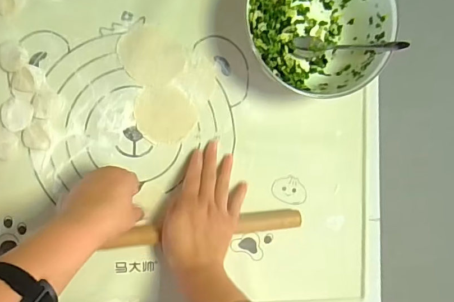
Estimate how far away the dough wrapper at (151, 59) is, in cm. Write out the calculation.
Endpoints: (128, 31), (174, 78)
Real span ≈ 9.0 cm
Span in the image = √((174 - 128)² + (78 - 31)²) = 66 px
Focal length ≈ 400 px
Depth = focal length × real span / span in the image = 400 × 9.0 / 66 = 54.5 cm
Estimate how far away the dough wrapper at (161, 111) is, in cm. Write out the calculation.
Endpoints: (134, 115), (197, 115)
Real span ≈ 8.8 cm
Span in the image = 197 - 134 = 63 px
Depth = focal length × real span / span in the image = 400 × 8.8 / 63 = 55.9 cm
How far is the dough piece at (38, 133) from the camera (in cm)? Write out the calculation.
Endpoints: (36, 119), (36, 150)
Real span ≈ 4.1 cm
Span in the image = 150 - 119 = 31 px
Depth = focal length × real span / span in the image = 400 × 4.1 / 31 = 52.9 cm
